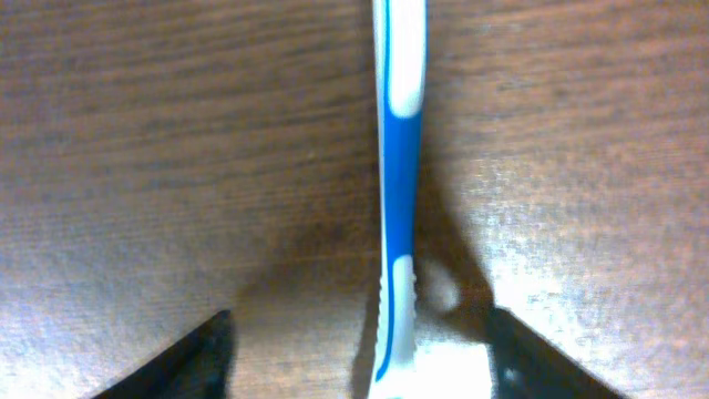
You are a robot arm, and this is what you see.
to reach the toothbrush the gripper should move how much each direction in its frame 1.1 centimeters to the right, then 5.7 centimeters up, then 0.5 centimeters forward
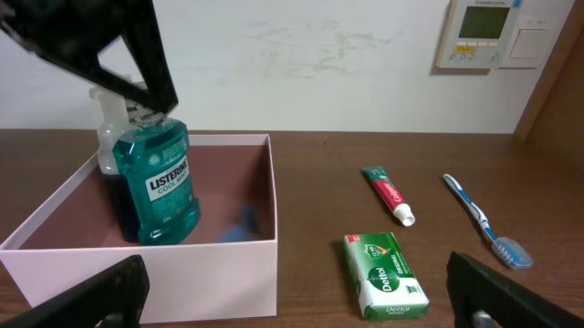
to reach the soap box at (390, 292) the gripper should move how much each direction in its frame 8.7 centimeters to the right, then 13.7 centimeters down, then 11.4 centimeters forward
